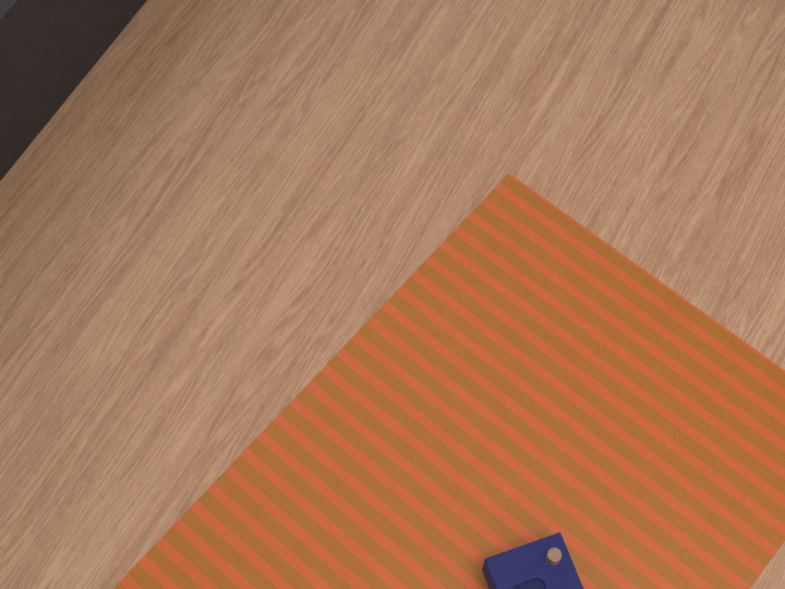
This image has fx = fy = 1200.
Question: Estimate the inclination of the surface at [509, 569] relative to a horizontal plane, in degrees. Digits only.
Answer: 0

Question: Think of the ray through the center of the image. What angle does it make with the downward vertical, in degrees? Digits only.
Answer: 25

